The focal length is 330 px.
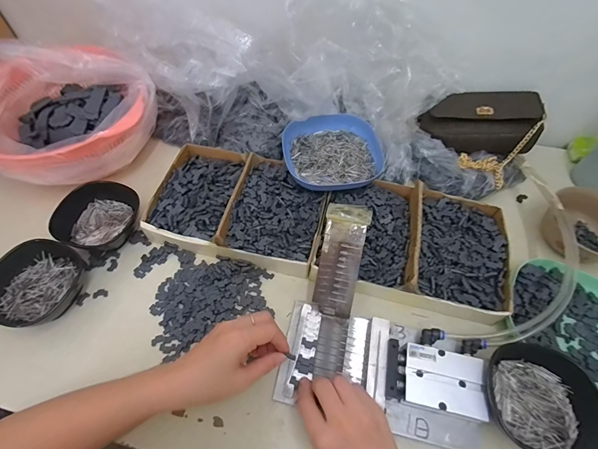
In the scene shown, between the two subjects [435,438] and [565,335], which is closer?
[435,438]

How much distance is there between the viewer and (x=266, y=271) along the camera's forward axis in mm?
448

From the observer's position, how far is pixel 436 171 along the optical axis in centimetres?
53.4

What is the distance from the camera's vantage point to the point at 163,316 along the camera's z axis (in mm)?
403

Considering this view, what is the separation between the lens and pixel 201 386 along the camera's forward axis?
0.955 ft

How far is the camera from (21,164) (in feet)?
1.34

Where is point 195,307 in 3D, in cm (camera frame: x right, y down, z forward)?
(-13.3, 10.6, 40.9)

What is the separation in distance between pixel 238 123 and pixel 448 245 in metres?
0.37

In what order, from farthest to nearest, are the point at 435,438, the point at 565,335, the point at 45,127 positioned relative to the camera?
the point at 45,127 → the point at 565,335 → the point at 435,438

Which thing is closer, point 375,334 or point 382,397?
point 382,397

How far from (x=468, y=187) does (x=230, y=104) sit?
0.39 meters

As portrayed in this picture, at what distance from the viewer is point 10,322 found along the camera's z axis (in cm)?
35.5

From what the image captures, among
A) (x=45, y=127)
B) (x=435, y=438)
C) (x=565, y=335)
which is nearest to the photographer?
(x=435, y=438)

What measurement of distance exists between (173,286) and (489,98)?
0.55 m

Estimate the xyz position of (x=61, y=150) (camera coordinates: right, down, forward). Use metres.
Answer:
(-0.309, -0.096, 0.411)

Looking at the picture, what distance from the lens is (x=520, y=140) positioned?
1.677ft

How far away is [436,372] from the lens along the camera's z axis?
35.8 cm

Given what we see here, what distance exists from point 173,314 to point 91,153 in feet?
0.81

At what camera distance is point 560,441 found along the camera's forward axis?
12.99 inches

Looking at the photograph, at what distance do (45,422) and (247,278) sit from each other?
0.808 ft

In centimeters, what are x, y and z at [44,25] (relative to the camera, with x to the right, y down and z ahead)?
(-53.4, -41.5, 66.7)

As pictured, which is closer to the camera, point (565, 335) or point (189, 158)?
point (565, 335)

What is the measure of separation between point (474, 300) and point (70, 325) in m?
0.51
